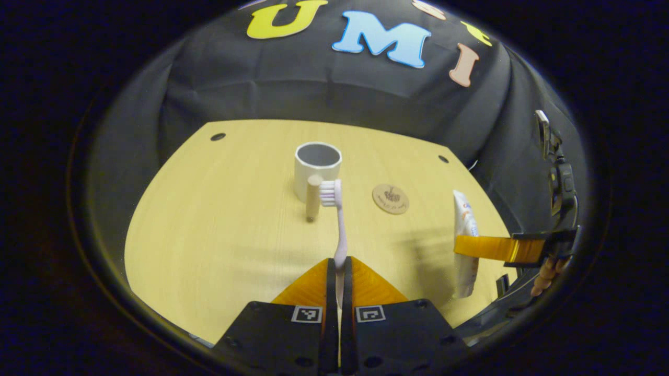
Question: Which is closer to the camera if you compare the spot at pixel x=437, y=240 and the pale wooden counter near x=208, y=235? Format: JSON
Answer: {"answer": "pale wooden counter near x=208, y=235"}

Question: In this picture, how far from the camera is the spot at pixel x=462, y=122? Use inches. Format: JSON
Answer: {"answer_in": 23.5}

Question: How long would a straight line from the pale wooden counter near x=208, y=235 to the spot at pixel x=279, y=83 be? Use inches. Format: JSON
Answer: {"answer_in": 27.3}

Question: How do the spot at pixel x=279, y=83 and the spot at pixel x=301, y=260 compare, which is closer to the camera? Format: JSON
Answer: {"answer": "spot at pixel x=301, y=260"}

Question: How far apart are the spot at pixel x=379, y=238 and the spot at pixel x=462, y=122 in real space, point to point? Use inches. Format: JSON
Answer: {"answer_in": 31.6}

Question: Camera-to-spot at pixel x=379, y=238 range? Use inches. Format: JSON
Answer: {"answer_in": 12.7}

